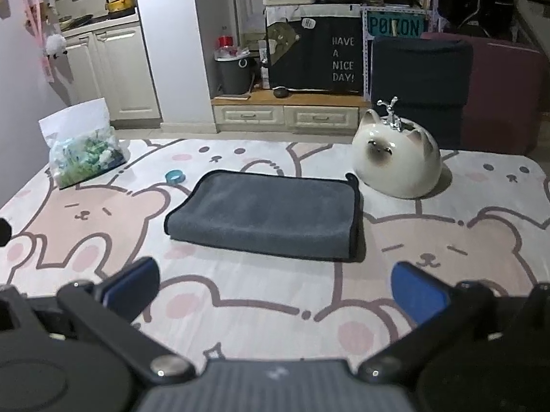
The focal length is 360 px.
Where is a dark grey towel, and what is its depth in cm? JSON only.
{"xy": [289, 217], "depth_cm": 57.6}
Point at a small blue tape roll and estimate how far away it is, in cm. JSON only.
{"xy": [176, 177], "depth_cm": 71.1}
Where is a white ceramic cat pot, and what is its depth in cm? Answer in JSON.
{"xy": [396, 156], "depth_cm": 57.4}
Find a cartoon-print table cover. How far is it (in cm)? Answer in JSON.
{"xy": [495, 223], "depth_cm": 52.2}
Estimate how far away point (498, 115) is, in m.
1.763
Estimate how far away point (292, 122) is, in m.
2.392
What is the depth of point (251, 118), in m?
2.453
